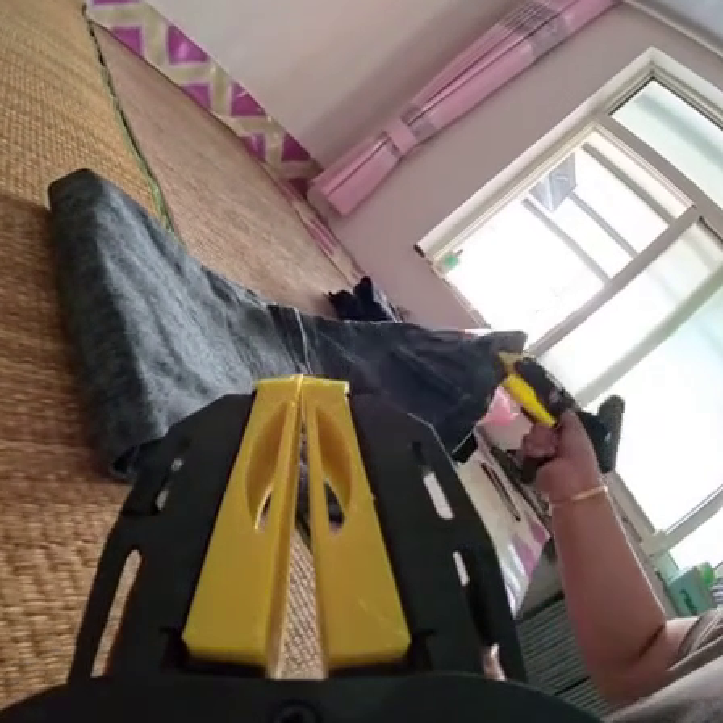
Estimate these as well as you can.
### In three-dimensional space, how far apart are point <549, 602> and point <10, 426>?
2168 mm

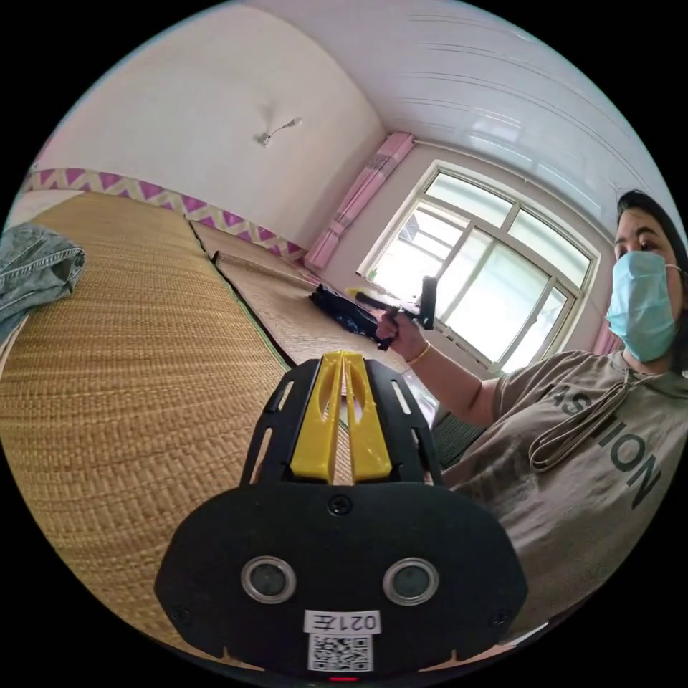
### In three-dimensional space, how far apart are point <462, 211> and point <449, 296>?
1144 mm

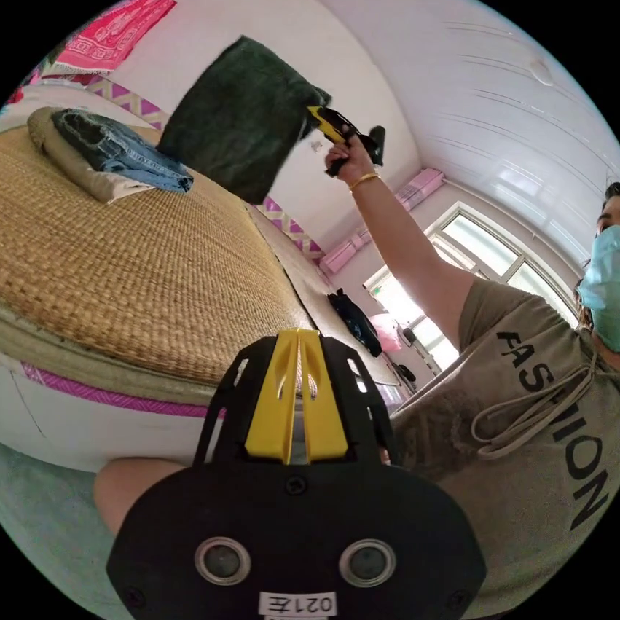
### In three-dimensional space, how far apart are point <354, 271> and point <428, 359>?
1576 mm

